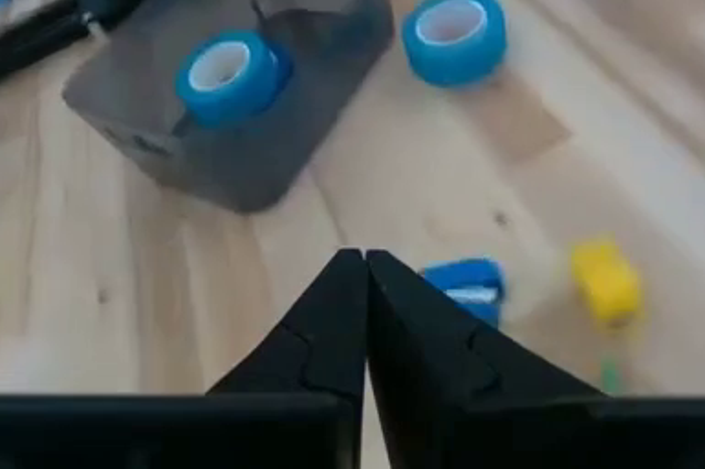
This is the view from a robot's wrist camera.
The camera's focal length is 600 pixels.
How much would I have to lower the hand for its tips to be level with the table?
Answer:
158 mm
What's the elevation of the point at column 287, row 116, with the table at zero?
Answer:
35 mm
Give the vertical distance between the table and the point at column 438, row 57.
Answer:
21 mm
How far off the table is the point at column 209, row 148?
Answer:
63 mm
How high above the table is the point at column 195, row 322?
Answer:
0 mm
